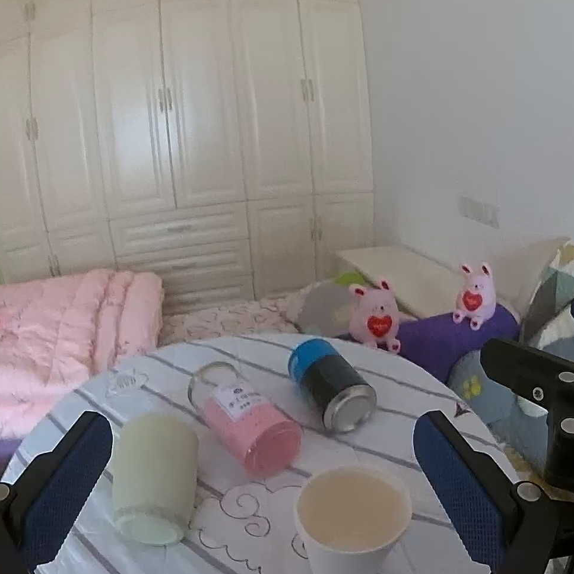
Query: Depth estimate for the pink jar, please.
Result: 30.7 cm
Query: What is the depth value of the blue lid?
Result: 42.8 cm
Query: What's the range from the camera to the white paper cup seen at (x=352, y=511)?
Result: 20.0 cm
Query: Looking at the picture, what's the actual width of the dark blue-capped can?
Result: 5.8 cm
